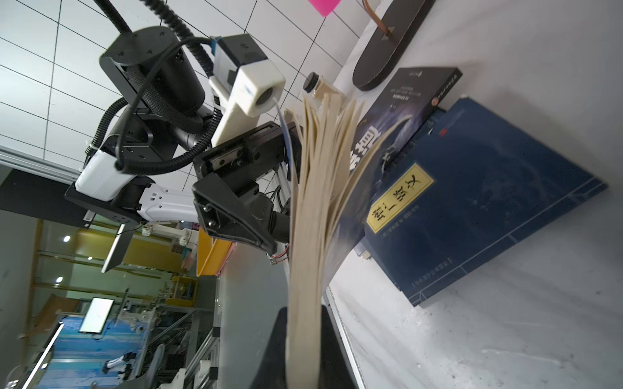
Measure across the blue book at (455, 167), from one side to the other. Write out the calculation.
Physical span ≈ 15.8 cm
Edge pixels: (427, 121), (506, 249)
Apparent span = √((506 − 427)² + (249 − 121)²) = 150 px
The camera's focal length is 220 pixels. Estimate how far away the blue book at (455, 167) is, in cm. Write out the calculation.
Depth = focal length × physical span / apparent span = 220 × 15.8 / 150 = 23.2 cm
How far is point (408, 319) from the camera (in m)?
0.254
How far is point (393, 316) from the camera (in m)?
0.271
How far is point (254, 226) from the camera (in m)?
0.178
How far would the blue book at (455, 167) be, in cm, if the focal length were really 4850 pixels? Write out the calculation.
Depth = focal length × physical span / apparent span = 4850 × 15.8 / 150 = 510.9 cm
